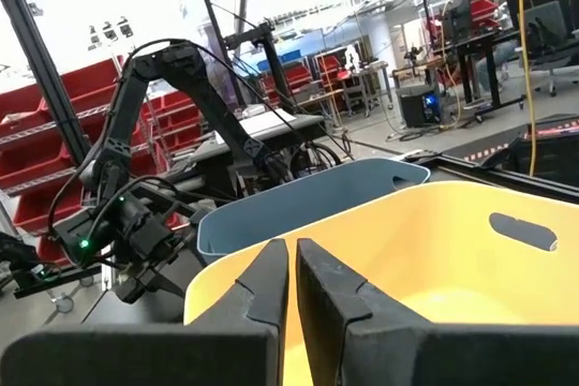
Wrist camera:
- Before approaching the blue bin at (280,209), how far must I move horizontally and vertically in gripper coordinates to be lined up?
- right: 1.1 in and down: 5.9 in
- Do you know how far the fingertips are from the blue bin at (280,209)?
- 16.4 in
